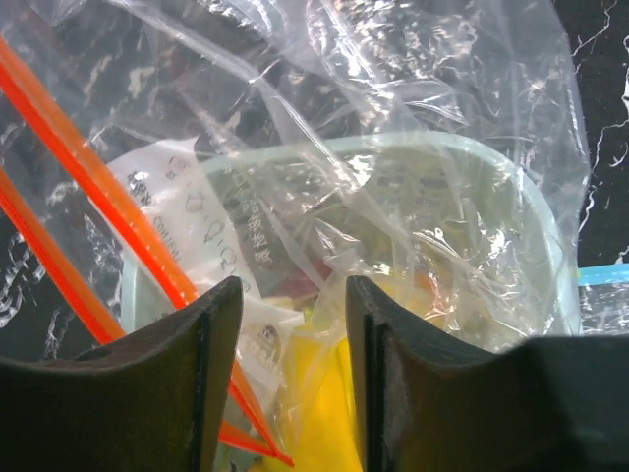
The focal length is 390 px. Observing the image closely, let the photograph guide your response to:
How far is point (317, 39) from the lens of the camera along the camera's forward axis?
0.405 meters

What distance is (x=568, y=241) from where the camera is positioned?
1.058 feet

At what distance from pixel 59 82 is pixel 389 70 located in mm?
366

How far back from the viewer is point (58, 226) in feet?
1.250

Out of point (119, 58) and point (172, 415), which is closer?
point (172, 415)

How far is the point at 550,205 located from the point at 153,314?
32.6cm

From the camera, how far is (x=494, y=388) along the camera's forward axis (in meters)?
0.042

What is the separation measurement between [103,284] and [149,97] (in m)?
0.201

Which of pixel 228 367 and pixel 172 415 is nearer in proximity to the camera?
pixel 172 415

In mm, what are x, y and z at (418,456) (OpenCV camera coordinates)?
(18, 38, 67)

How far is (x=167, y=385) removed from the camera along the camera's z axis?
0.068 metres

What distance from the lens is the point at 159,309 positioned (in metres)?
0.182

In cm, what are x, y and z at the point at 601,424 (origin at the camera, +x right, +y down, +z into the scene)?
(2.3, 1.5, 3.0)

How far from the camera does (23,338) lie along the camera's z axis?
354 millimetres

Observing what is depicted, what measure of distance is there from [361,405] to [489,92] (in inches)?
13.92

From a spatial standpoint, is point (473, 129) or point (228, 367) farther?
point (473, 129)

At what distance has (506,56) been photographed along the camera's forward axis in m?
0.376
